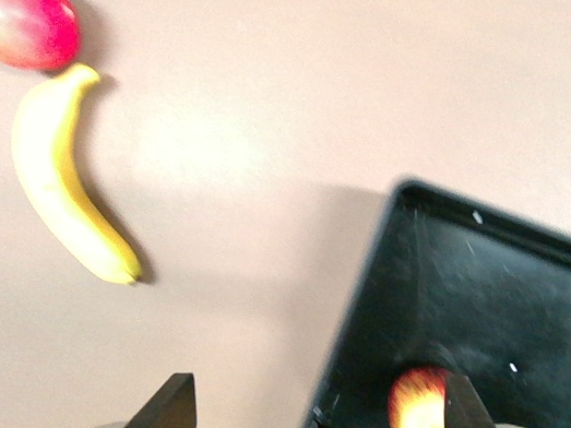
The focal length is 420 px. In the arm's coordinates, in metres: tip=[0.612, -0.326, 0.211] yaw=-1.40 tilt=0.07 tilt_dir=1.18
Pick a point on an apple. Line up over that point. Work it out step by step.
Apple: at (416, 396)
Going straight down, the gripper lands at: (342, 320)
Error right in the picture ≈ 0.052 m
Error up in the picture ≈ -0.070 m
Picture right, in the arm's axes = (cos(yaw), sin(yaw)) = (cos(-1.40), sin(-1.40)) = (0.170, -0.985)
Picture up, in the arm's axes = (-sin(yaw), cos(yaw)) = (0.985, 0.170)
Move = error right × picture right + error up × picture up = 0.052 × (0.170, -0.985) + (-0.070) × (0.985, 0.170) = (-0.060, -0.063) m
Target = tip + move = (0.612, -0.326) + (-0.060, -0.063) = (0.552, -0.389) m
Length of the move = √((-0.060)² + (-0.063)²) = 0.087 m
Lined up to begin with (within 0.02 m)? 0.087 ≥ 0.02, so no
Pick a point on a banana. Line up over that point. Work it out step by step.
Banana: at (48, 111)
Going straight down, the gripper lands at: (342, 320)
Error right in the picture ≈ -0.253 m
Error up in the picture ≈ 0.165 m
Picture right, in the arm's axes = (cos(yaw), sin(yaw)) = (cos(-1.40), sin(-1.40)) = (0.170, -0.985)
Picture up, in the arm's axes = (-sin(yaw), cos(yaw)) = (0.985, 0.170)
Move = error right × picture right + error up × picture up = -0.253 × (0.170, -0.985) + 0.165 × (0.985, 0.170) = (0.120, 0.277) m
Target = tip + move = (0.612, -0.326) + (0.120, 0.277) = (0.732, -0.049) m
Length of the move = √(0.120² + 0.277²) = 0.302 m
Lined up to begin with (within 0.02 m)? 0.302 ≥ 0.02, so no
